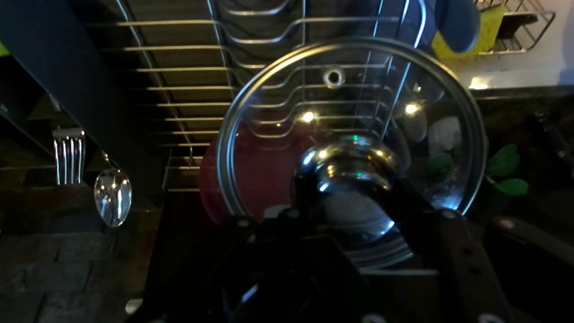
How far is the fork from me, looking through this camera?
12.4 in
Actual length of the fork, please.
2.1 in
